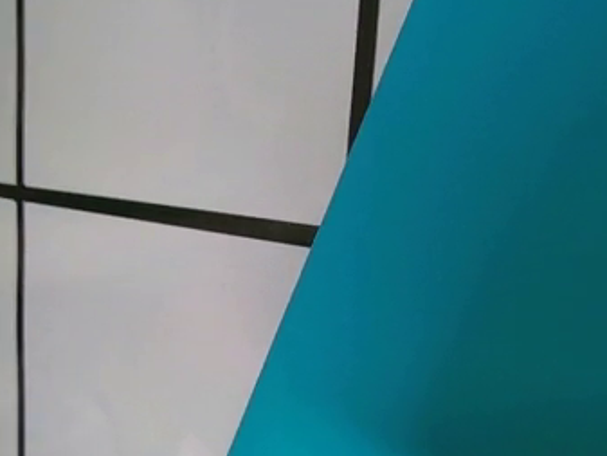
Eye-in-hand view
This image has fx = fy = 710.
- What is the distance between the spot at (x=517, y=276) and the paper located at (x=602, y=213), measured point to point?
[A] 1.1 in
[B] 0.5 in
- B
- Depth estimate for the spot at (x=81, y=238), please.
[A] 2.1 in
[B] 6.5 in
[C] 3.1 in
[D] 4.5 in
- B
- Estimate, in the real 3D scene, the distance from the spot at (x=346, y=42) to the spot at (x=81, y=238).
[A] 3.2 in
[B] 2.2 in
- A
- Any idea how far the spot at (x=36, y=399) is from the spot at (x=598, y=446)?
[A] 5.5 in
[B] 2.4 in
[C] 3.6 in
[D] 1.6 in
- A
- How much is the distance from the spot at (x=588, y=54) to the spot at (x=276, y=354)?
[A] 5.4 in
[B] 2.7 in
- B
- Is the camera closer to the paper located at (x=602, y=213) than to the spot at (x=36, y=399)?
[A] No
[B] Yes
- B
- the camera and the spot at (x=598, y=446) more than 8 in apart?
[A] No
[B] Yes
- A
